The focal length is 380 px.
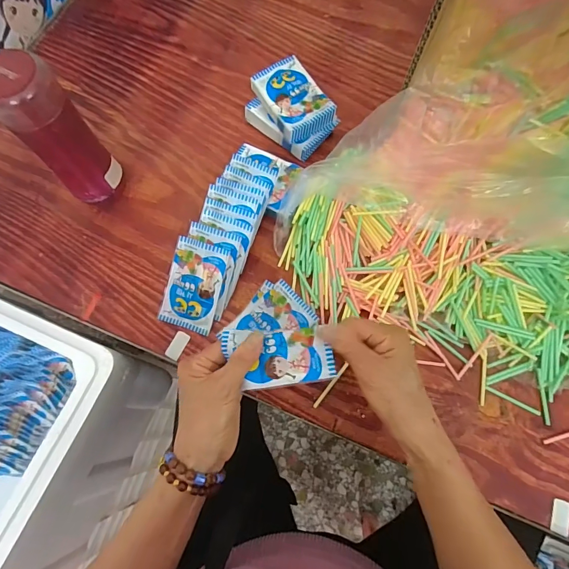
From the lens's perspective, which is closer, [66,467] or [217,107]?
[66,467]

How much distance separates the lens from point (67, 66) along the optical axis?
1.921ft

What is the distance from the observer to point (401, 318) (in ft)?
1.479

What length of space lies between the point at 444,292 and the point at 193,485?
333 millimetres

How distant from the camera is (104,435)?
0.476m

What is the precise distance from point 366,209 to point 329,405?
9.18 inches

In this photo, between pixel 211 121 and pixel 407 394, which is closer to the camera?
pixel 407 394

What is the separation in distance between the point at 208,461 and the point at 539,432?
348 millimetres

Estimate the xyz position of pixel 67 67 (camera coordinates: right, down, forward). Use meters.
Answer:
(-0.330, -0.330, 0.586)

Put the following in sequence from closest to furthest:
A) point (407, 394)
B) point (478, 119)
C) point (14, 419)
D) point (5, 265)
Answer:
point (407, 394) → point (478, 119) → point (5, 265) → point (14, 419)

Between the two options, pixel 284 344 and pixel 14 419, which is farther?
pixel 14 419

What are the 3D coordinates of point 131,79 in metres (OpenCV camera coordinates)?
(-0.233, -0.312, 0.587)

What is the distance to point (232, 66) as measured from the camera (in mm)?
589

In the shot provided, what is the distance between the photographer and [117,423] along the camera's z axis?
494mm

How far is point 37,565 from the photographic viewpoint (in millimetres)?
431

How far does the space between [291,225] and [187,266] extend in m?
0.136

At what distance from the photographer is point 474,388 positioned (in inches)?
16.76

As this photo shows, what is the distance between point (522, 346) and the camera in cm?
42.4

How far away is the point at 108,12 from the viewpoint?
62.8cm

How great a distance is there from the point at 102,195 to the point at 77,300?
137 millimetres

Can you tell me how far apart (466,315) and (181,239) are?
1.118 ft

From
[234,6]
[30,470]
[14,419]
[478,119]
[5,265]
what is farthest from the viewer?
[234,6]

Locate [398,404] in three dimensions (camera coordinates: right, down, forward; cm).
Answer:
(9.4, 9.9, 31.7)
